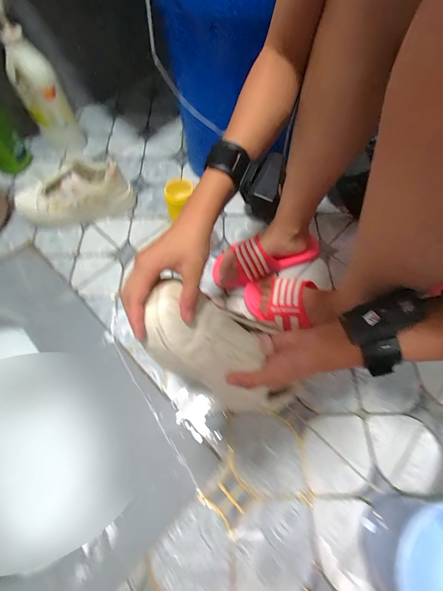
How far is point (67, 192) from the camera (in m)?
0.53
